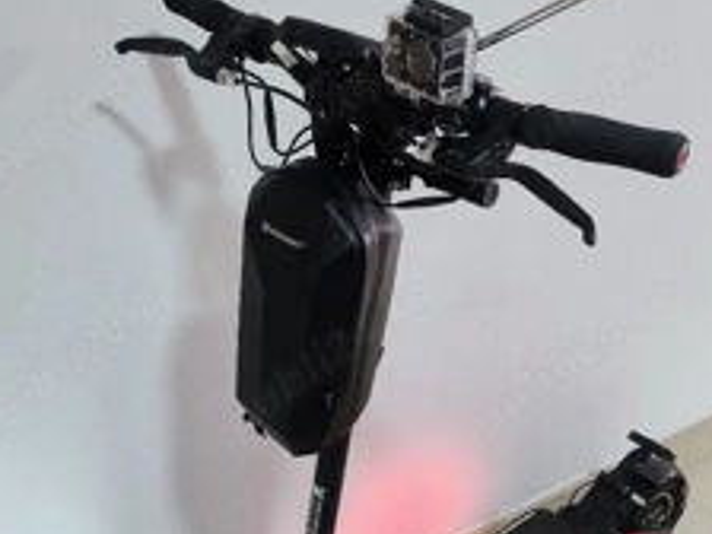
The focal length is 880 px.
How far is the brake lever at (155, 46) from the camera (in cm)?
89.0
